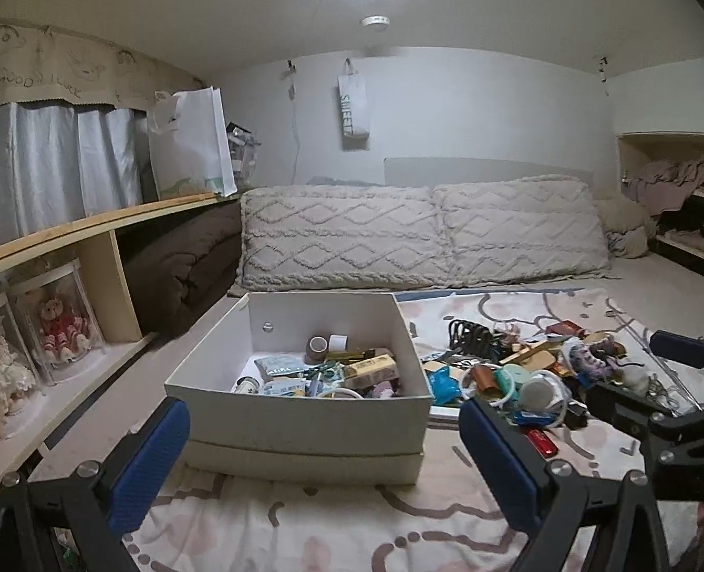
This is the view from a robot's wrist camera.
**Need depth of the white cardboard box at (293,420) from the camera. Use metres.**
~0.269 m.

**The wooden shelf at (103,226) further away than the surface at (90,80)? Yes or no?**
No.

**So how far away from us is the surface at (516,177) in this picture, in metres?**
~1.371 m.

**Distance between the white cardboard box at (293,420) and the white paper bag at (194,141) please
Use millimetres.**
~944 mm.

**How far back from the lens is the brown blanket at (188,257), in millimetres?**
~667 mm.

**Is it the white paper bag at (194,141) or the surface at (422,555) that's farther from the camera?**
The white paper bag at (194,141).

